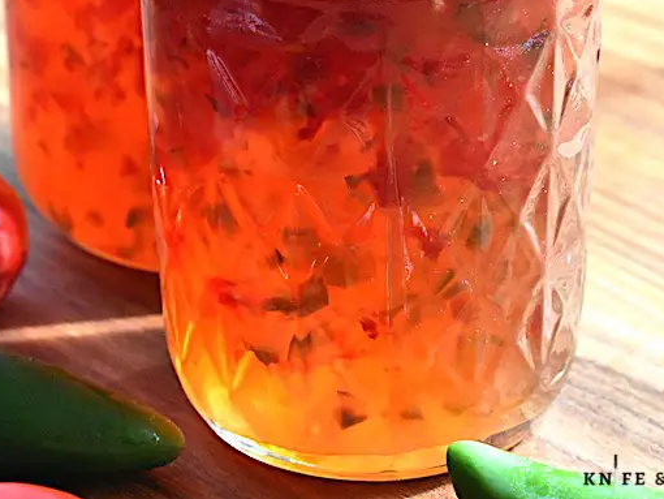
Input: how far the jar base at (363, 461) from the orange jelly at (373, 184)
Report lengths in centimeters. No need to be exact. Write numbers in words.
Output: Four centimetres
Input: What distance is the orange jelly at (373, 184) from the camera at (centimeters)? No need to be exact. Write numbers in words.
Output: Twenty-eight centimetres
